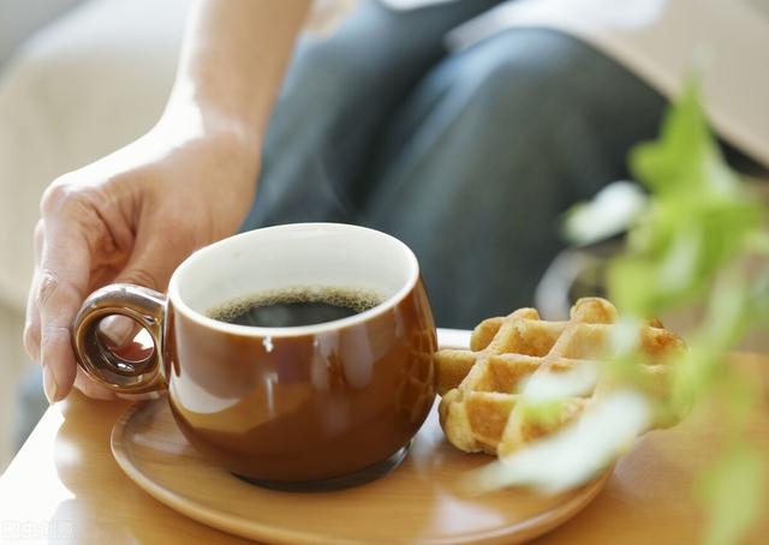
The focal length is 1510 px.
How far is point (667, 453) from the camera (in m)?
0.543
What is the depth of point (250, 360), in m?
0.492
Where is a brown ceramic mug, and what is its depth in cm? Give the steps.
Position in the image: (282, 367)
Edges: (73, 335), (430, 367)
Size in pixels = sqrt((430 - 73)**2 + (367 - 335)**2) = 358 px
True size ~ 12.1 cm
Depth = focal length * true size / size in pixels = 1510 * 12.1 / 358 = 51.0 cm
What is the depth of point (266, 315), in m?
0.544
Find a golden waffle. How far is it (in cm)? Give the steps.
Position in the image: (526, 355)
Edges: (440, 406), (663, 329)
Size in pixels = sqrt((663 - 440)**2 + (406 - 329)**2) = 236 px
True size ~ 8.6 cm
Depth = focal length * true size / size in pixels = 1510 * 8.6 / 236 = 55.0 cm
